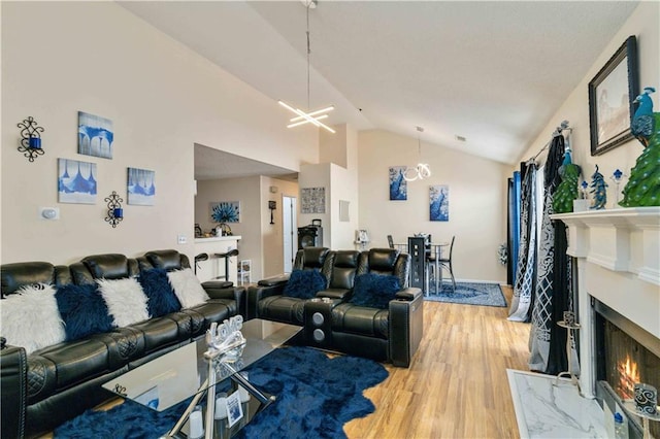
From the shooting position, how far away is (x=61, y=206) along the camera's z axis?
3047 millimetres

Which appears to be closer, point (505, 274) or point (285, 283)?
point (285, 283)

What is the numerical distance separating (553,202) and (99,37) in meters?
4.85

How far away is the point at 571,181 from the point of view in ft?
8.58

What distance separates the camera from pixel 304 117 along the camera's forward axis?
148 inches

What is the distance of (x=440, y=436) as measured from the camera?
2076 mm

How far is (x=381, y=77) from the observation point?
4145 millimetres

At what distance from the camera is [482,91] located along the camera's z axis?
11.4ft

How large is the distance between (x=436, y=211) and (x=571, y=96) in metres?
4.84

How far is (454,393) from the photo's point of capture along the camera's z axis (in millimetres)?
2609

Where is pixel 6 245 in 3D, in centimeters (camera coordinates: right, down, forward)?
(-273, 22, 265)

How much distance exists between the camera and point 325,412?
231 centimetres

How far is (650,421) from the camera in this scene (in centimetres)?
167

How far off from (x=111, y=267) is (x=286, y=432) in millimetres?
2348

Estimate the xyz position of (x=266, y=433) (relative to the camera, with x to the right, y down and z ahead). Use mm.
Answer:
(-420, 1419, 2082)

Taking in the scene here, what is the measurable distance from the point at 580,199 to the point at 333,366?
8.53 feet

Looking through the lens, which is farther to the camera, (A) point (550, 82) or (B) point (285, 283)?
(B) point (285, 283)

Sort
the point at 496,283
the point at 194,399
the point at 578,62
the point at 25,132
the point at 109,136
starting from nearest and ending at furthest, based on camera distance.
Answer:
the point at 194,399 → the point at 578,62 → the point at 25,132 → the point at 109,136 → the point at 496,283

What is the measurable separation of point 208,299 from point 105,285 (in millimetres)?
1086

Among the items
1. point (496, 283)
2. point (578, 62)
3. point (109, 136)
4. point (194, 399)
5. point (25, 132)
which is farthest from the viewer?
point (496, 283)

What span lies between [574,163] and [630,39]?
138 centimetres

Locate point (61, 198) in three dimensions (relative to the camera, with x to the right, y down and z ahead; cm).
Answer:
(-259, -20, 303)

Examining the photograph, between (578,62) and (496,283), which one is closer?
(578,62)
